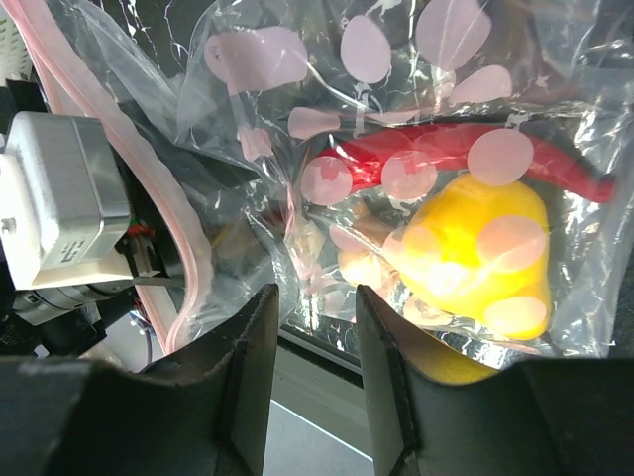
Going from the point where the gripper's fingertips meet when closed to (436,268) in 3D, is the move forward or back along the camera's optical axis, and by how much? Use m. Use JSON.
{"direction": "forward", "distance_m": 0.035}

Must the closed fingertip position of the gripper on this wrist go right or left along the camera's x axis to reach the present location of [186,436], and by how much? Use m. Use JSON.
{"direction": "left", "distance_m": 0.018}

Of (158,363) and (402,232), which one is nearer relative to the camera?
(158,363)

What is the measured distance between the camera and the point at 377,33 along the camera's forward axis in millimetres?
204

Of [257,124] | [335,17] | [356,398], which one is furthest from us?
[356,398]

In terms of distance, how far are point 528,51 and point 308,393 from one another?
1.295 ft

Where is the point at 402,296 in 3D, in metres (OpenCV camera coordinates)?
(0.051, 0.034, 0.243)

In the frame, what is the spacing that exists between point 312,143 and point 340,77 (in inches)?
1.71

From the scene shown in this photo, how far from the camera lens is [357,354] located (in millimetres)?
363

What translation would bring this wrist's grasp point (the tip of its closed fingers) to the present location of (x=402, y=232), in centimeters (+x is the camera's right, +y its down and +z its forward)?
(4.4, -2.4, 4.9)

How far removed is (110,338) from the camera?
0.785m

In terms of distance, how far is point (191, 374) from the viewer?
68mm

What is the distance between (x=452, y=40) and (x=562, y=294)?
0.496 ft

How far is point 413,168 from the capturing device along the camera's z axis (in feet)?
0.625

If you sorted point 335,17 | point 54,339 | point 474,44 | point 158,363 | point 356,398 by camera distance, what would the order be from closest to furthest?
point 158,363 → point 474,44 → point 335,17 → point 356,398 → point 54,339

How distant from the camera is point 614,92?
164mm

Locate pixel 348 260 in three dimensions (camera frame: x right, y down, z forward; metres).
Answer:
(0.018, 0.012, 0.255)

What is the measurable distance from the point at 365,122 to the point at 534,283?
0.129 m

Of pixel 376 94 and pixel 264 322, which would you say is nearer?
pixel 264 322

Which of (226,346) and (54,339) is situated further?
(54,339)

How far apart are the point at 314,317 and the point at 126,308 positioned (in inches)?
13.24

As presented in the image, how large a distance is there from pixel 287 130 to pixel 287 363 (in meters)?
0.279

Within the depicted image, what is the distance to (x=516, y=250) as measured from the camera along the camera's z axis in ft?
0.551

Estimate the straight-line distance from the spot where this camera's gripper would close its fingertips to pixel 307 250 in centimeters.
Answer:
12.1

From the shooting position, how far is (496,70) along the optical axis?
183 mm

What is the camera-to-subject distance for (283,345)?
0.430 meters

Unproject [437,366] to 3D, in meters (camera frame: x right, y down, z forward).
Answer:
(0.022, 0.024, 0.073)
